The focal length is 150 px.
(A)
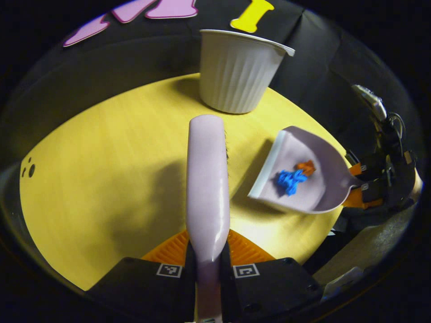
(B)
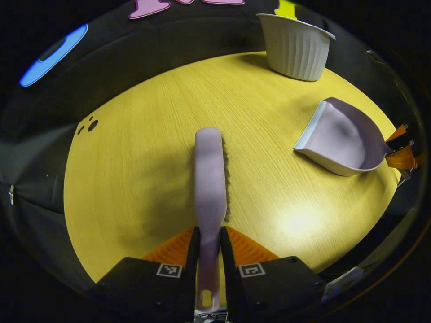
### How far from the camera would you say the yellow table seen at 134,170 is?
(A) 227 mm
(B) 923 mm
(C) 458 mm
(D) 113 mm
(A) 227 mm

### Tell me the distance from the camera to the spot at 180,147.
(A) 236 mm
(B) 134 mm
(A) 236 mm

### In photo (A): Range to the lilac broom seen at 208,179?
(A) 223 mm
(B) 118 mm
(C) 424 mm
(B) 118 mm

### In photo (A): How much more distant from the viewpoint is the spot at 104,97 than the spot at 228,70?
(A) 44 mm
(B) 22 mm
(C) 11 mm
(A) 44 mm

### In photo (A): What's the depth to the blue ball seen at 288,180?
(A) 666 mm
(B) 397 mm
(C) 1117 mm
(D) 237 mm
(D) 237 mm

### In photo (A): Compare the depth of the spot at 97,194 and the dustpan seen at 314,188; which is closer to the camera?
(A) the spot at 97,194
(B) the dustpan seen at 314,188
(A) the spot at 97,194

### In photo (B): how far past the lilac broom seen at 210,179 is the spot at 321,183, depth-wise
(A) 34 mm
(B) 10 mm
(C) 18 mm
(A) 34 mm

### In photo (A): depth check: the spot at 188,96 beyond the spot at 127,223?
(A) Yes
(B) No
(A) Yes

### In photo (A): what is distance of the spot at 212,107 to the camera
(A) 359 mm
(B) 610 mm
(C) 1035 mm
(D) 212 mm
(A) 359 mm

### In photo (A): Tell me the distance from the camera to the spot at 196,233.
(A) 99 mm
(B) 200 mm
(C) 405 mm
(A) 99 mm

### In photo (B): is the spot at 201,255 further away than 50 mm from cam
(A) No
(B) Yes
(B) Yes

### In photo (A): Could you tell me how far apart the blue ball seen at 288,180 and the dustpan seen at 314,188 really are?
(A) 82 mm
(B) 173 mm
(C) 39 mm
(A) 82 mm

